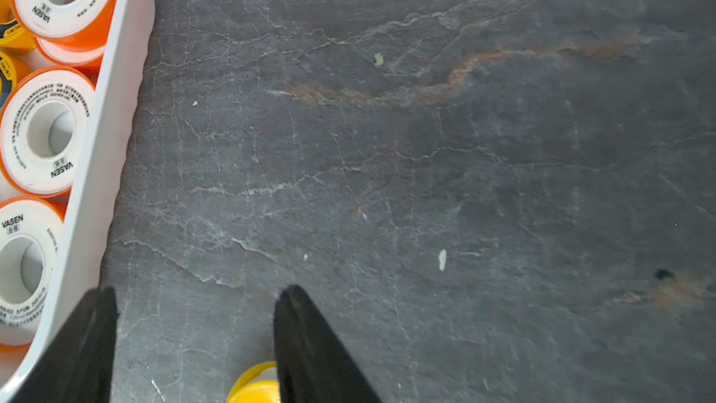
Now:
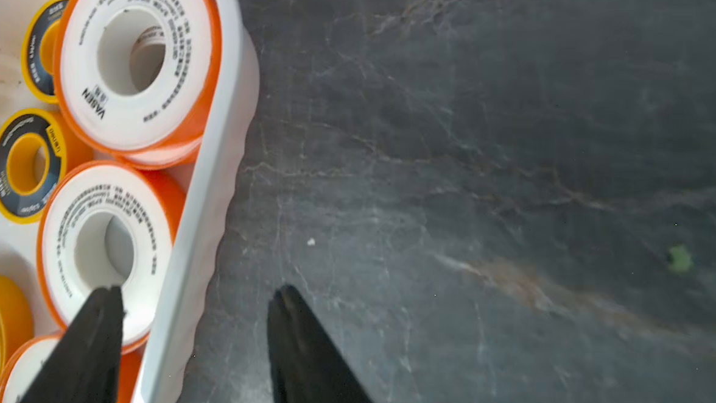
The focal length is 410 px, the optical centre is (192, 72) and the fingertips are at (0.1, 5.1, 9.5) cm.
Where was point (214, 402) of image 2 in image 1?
[136, 228]
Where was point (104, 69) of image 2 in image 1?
out of view
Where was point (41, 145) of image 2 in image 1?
out of view
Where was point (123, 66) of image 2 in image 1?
out of view
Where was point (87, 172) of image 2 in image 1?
[34, 79]
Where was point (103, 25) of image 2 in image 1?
out of view
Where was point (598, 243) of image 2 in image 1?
[344, 62]
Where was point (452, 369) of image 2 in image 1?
[280, 153]
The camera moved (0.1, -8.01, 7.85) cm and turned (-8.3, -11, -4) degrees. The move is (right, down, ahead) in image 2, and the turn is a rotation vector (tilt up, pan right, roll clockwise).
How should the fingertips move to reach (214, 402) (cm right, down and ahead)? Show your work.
In image 1: (136, 228)
Lens distortion: small
Without the rotation = (136, 228) rotated by (8.3, 11, 4) degrees = (208, 161)
Shift in y = 161 - 402 = -241 px
Pixels from centre = 161 - 72 = 89 px
Depth = (focal length × move down - pixels from centre × move ahead) / shift = (410 × (-8.01) - 89 × 7.85) / (-241) = (-3284.1 - 698.65) / (-241) = -3982.75 / (-241) = 16.5 cm
Right of the camera ≈ 0.9 cm
Down from the camera ≈ 12.4 cm
Offset = (right, down, depth) - fingertips = (0.9, 12.4, 16.5) - (0.1, 5.1, 9.5) = (0.8, 7.3, 7.0) cm
If I closed now, would that point be between the fingertips? no
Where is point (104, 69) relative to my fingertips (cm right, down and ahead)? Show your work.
In image 1: out of view, so can't triangulate
Depth ≈ 16.1 cm
Right of the camera = (x - centre x) × depth / focal length = (104 - 192) × 16.1 / 410 = -3.5 cm
Down from the camera = (y - centre y) × depth / focal length = (69 - 72) × 16.1 / 410 = -0.1 cm
Offset = (right, down, depth) - fingertips = (-3.5, -0.1, 16.1) - (0.1, 5.1, 9.5) = (-3.6, -5.2, 6.6) cm
If I closed now, would that point be between the fingertips? no
